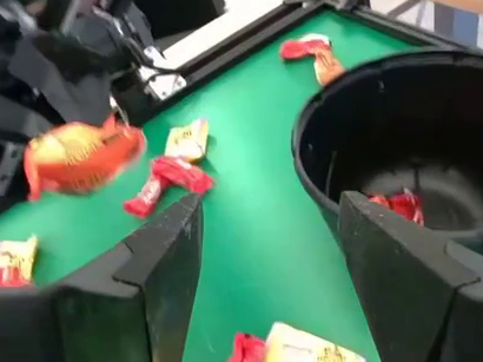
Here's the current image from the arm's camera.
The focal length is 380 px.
the orange candy length estimate (mm):
55
the orange candy grasp width (mm):
31
distant one of the black bowl, the orange candy:
black bowl
